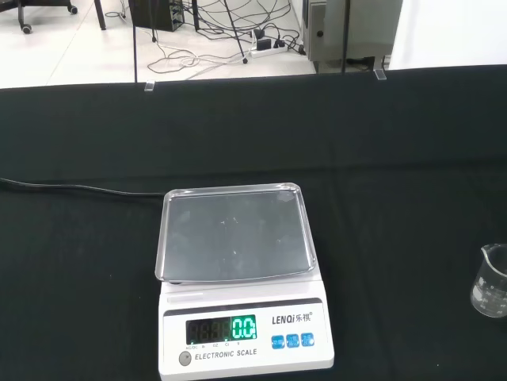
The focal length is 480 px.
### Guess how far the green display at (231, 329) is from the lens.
21.0 in

